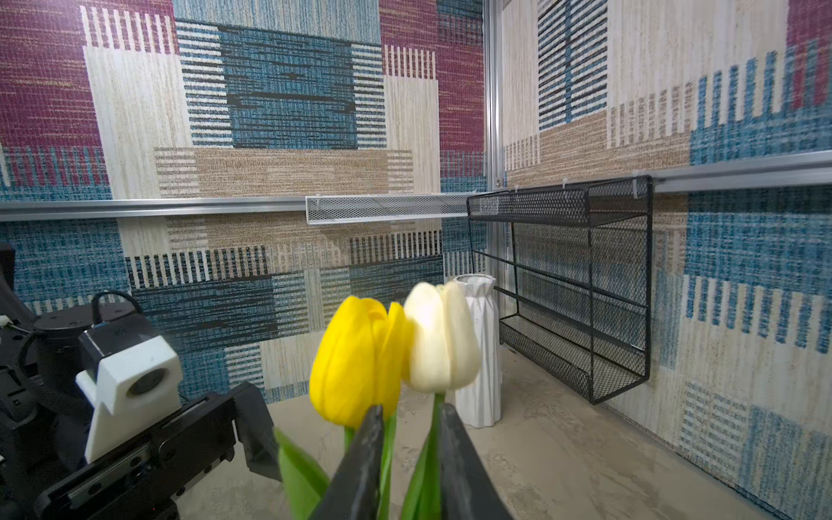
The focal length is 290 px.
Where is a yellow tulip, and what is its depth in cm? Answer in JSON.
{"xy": [356, 378], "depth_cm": 9.4}
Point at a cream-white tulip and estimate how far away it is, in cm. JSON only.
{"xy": [443, 367], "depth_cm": 10.1}
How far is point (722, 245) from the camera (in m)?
0.390
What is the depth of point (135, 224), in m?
0.561
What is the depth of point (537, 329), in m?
0.701
